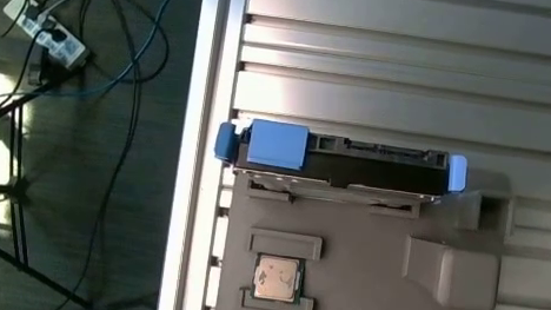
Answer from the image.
Input: For an arm entering from the left edge of the camera's view, which of the processor chip near column 276, row 277 or the power strip is first in line?
Output: The power strip.
Input: After turning the printed photo 360 degrees, which side of the disk is the power strip on, right or left?
Output: Left.
Input: Which of the power strip or the processor chip near column 276, row 277 has the larger y coordinate if y increases downward in the image?
Output: The processor chip.
